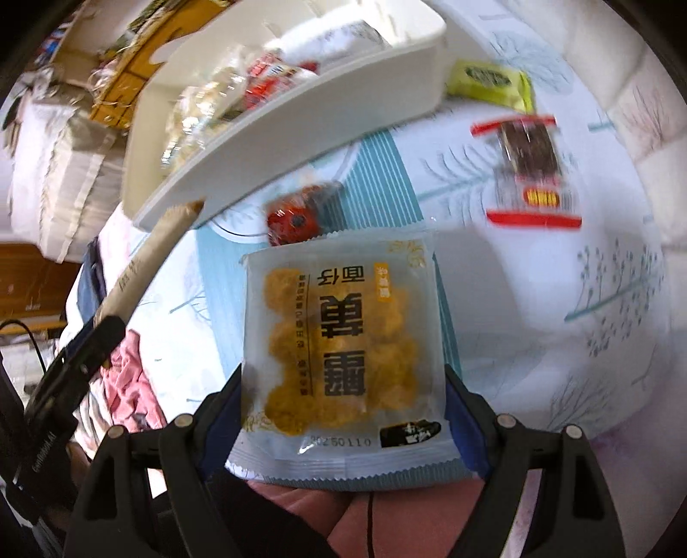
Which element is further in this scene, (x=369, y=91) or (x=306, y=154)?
(x=306, y=154)

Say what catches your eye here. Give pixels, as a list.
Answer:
- red-ended wrapper [530, 172]
- red round sweet [296, 219]
- yellow-green packet [490, 82]

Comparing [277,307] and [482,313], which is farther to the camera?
[482,313]

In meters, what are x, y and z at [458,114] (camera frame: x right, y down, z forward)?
(0.080, -0.127, 0.140)

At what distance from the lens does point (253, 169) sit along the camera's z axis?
15.6cm

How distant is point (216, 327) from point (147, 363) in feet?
0.586

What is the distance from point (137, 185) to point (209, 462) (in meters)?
0.276

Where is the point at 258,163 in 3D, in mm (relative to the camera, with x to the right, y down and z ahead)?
(-56, -87, 151)

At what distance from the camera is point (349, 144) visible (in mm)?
162

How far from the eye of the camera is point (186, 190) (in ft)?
0.478

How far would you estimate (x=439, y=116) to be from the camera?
145 mm

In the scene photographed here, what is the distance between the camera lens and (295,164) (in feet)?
0.552

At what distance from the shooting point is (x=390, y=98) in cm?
11.7

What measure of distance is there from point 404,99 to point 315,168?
8.1cm

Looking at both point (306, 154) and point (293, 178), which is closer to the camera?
point (306, 154)

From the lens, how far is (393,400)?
0.305 ft

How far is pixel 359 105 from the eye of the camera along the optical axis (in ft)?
0.387

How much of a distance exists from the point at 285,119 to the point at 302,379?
0.420ft
